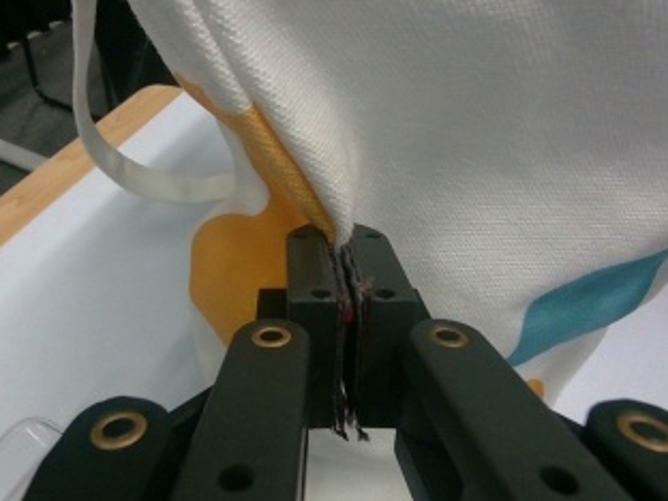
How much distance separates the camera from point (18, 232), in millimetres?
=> 377 millimetres
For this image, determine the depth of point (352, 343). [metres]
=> 0.088 metres
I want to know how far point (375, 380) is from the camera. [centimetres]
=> 8.5 centimetres
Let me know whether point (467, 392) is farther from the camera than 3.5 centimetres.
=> yes
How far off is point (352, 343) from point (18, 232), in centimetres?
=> 40.2 centimetres
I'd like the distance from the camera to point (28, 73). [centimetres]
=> 163.6 centimetres
